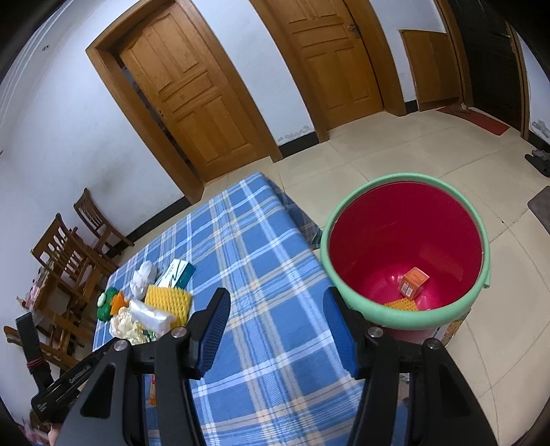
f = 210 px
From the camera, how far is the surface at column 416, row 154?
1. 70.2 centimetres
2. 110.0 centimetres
2.
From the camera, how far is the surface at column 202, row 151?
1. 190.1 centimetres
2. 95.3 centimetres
1.
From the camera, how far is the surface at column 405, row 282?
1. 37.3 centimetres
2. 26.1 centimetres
1.
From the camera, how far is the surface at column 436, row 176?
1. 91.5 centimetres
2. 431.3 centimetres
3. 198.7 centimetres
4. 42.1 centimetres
1.
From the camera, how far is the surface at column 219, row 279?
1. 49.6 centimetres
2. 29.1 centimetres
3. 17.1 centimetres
2.
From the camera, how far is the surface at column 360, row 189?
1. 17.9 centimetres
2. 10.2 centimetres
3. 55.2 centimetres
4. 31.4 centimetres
4.
